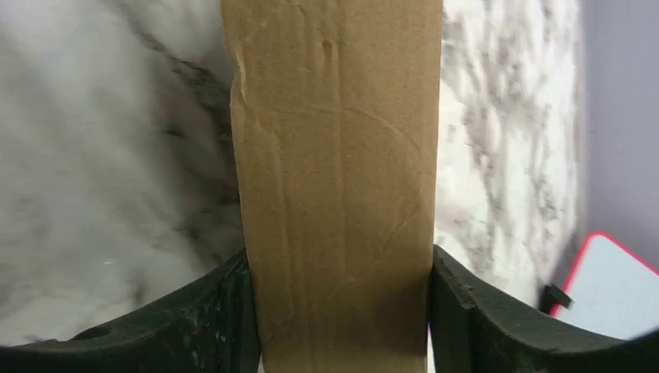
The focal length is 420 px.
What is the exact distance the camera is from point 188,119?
0.544 feet

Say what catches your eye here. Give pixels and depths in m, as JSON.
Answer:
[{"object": "paper box", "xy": [335, 206], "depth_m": 0.113}]

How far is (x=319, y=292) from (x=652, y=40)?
0.479m

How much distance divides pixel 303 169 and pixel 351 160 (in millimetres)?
12

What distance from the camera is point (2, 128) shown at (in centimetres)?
12.9

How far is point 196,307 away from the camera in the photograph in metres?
0.088

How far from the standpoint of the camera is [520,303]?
0.085 metres

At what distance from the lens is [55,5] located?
13.3cm

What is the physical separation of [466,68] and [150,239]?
0.760 feet

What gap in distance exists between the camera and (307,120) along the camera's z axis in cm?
10.6

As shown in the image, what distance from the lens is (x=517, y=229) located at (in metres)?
0.409

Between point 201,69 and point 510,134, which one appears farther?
point 510,134

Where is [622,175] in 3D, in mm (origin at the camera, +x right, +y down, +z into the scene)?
(375, -15, 511)

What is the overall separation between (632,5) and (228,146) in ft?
1.471

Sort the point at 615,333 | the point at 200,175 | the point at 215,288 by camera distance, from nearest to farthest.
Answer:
the point at 215,288 < the point at 200,175 < the point at 615,333

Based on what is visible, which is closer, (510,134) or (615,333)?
(510,134)

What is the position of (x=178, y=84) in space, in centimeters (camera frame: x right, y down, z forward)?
(-5.6, -3.8, 16.1)

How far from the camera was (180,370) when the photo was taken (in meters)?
0.076
